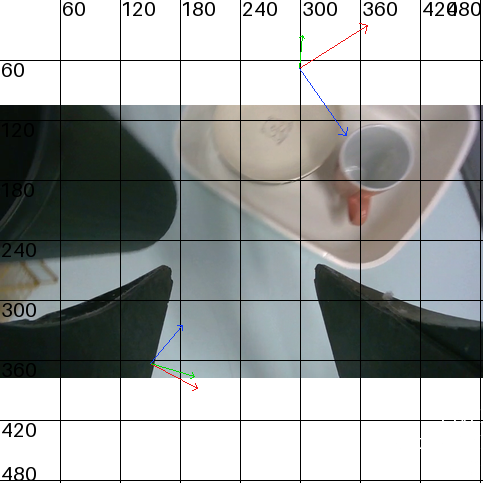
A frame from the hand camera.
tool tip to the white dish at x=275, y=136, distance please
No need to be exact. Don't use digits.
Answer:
Thirty-three centimetres
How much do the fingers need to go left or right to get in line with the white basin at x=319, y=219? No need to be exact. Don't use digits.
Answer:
Twelve centimetres to the right
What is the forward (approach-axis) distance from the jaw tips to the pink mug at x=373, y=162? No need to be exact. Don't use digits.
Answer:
Twenty-four centimetres
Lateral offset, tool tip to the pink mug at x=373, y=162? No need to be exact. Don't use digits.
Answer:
Nineteen centimetres to the right
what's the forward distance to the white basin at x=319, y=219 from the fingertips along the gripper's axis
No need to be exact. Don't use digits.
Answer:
Twenty centimetres
